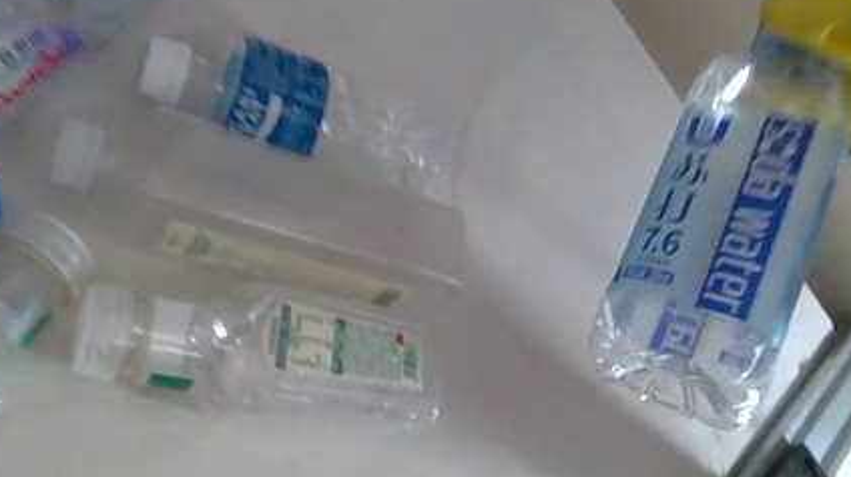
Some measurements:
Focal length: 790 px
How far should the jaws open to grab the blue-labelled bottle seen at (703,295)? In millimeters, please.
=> I'd estimate 56mm.
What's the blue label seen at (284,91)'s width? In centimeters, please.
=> It's about 4.3cm across.
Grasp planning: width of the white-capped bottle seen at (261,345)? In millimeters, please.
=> Looks like 53mm.
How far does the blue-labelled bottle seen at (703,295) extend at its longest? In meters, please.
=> 0.133m or so.
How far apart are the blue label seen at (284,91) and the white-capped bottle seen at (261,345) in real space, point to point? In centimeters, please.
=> It comes to 13.2cm.
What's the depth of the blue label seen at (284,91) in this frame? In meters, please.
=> I'd say 0.392m.
